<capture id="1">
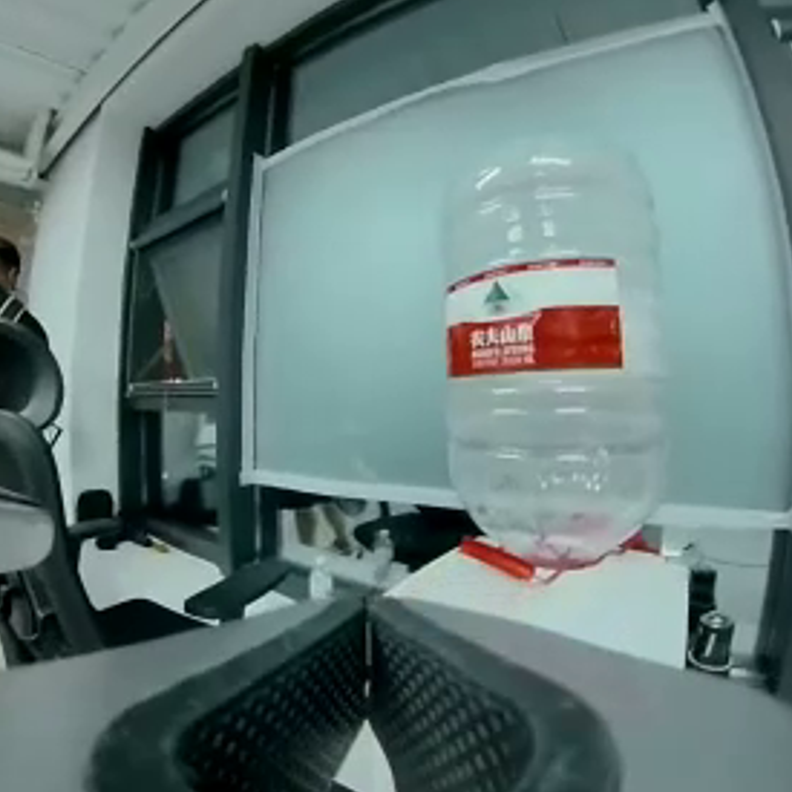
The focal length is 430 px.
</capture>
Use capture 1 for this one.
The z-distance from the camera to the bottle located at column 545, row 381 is 35.9 cm.
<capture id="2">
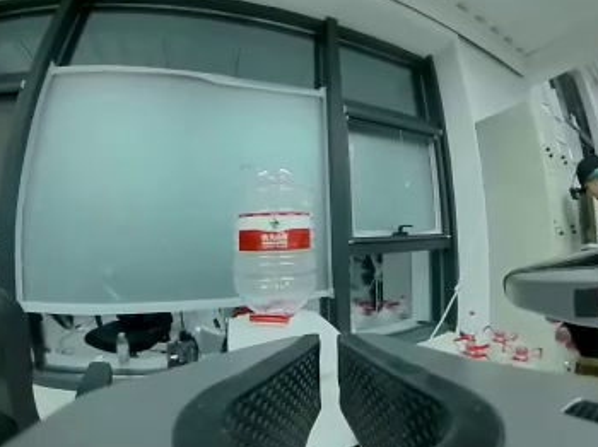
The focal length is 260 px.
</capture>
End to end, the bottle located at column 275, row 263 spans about 39.4 cm.
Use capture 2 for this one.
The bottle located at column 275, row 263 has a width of 20.5 cm.
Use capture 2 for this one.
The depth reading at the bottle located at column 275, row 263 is 64.7 cm.
